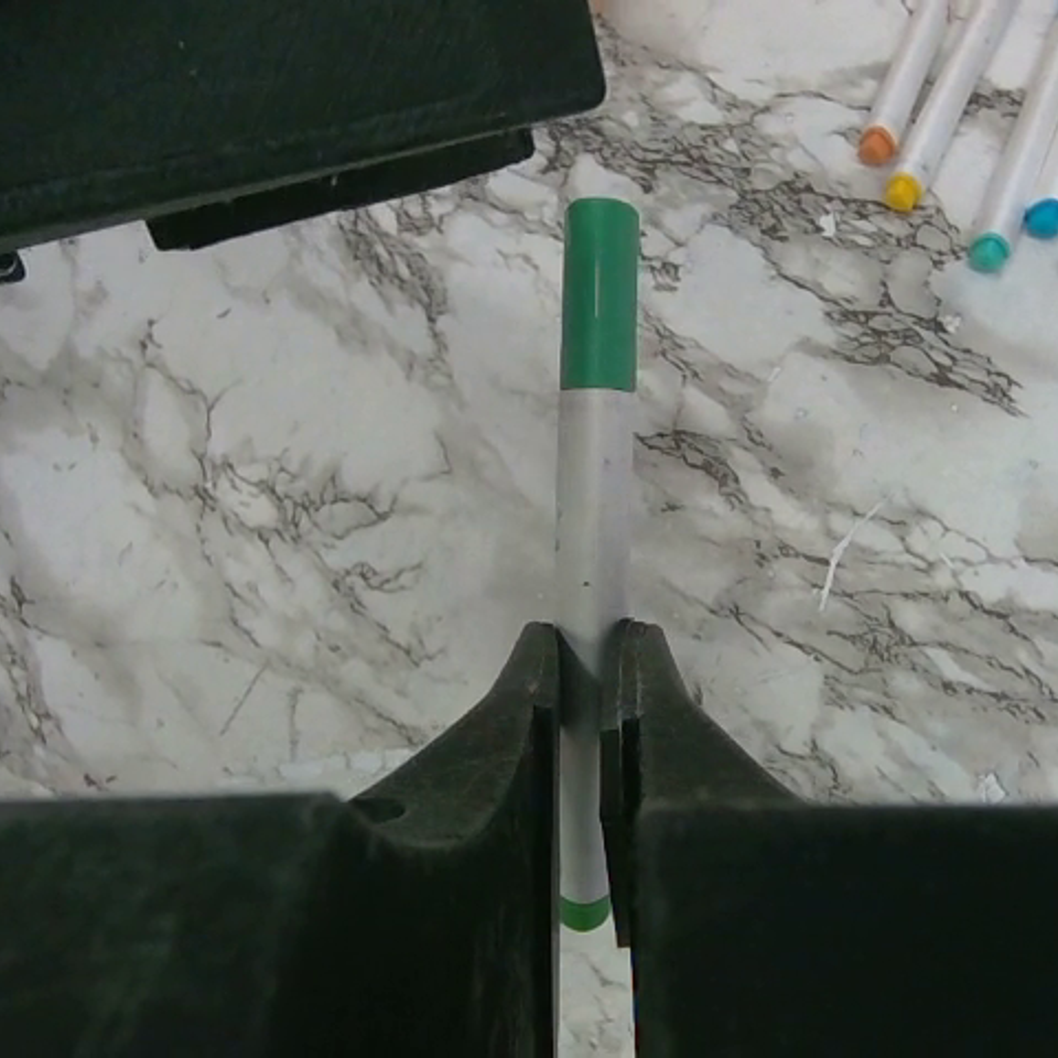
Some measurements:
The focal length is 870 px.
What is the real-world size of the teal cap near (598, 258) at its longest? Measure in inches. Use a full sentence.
The span of the teal cap near (598, 258) along its longest direction is 1.2 in.
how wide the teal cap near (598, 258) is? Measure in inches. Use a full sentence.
The real-world width of the teal cap near (598, 258) is close to 0.5 in.
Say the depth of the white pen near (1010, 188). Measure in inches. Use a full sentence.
The estimated depth of the white pen near (1010, 188) from the camera is 10.8 in.
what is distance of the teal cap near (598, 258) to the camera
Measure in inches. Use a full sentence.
From the look of it, the teal cap near (598, 258) is 5.4 in from the camera.
